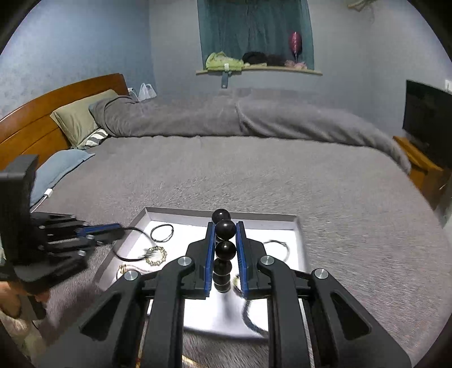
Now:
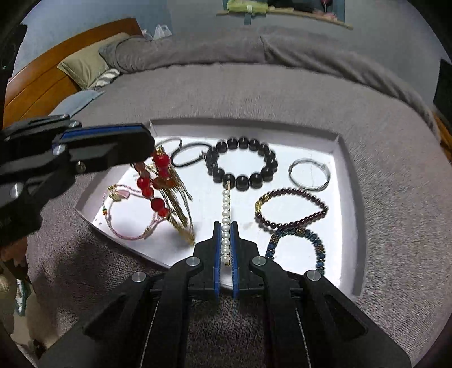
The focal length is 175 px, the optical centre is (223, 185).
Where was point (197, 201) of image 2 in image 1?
hidden
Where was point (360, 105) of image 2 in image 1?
[324, 169]
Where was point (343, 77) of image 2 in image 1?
[311, 139]
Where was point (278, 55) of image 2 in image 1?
[252, 127]
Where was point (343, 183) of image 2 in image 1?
[300, 255]
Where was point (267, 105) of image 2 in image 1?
[241, 188]
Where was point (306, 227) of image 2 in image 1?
hidden
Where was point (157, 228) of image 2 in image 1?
hidden
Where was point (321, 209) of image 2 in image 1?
hidden
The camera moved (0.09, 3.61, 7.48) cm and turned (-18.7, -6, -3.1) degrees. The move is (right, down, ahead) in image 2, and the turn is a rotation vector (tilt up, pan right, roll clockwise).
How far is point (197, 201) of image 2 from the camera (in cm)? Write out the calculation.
Same point in image 1: hidden, so can't triangulate
Estimated depth ≈ 18.6 cm
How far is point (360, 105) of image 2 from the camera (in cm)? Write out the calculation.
Same point in image 1: (324, 169)
Lens distortion: too large to triangulate
Estimated depth ≈ 29.4 cm
